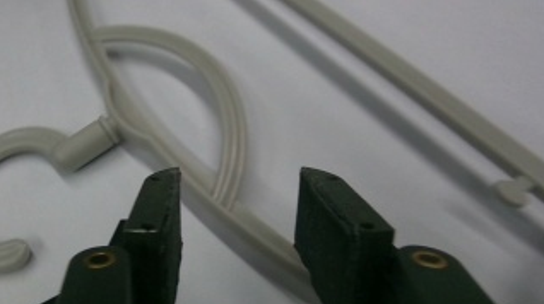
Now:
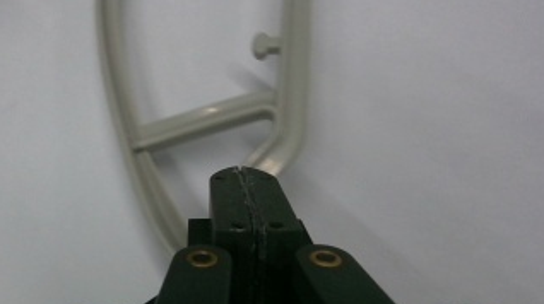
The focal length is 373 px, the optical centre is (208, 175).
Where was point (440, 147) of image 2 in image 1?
hidden
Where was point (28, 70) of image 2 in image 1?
out of view
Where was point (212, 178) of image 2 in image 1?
on the gripper
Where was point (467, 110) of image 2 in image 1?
hidden
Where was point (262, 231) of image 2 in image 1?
on the gripper
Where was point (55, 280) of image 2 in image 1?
out of view
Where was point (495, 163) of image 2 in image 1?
out of view
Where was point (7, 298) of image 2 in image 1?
out of view
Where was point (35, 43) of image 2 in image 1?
out of view
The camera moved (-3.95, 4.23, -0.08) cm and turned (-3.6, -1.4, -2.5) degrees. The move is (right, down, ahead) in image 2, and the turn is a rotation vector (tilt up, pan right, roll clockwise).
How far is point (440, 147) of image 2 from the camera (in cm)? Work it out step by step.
Same point in image 1: hidden, so can't triangulate
Depth ≈ 12.7 cm
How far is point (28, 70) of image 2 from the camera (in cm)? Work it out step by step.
Same point in image 1: out of view, so can't triangulate
Depth ≈ 16.3 cm
